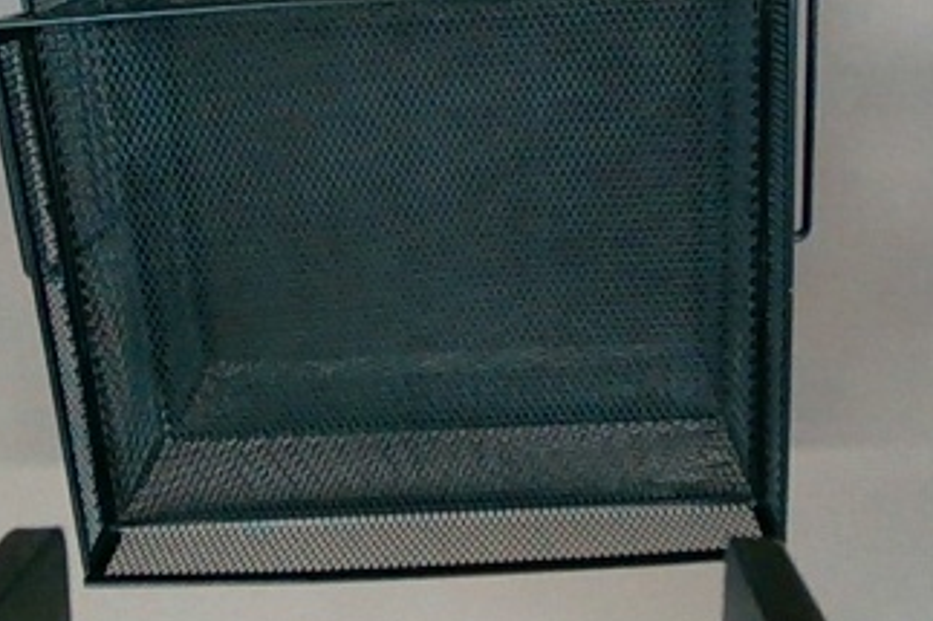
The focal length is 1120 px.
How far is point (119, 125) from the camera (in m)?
0.42
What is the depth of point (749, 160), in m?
0.39
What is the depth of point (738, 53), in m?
0.40
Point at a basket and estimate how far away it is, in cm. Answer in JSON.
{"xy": [411, 275], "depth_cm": 51.5}
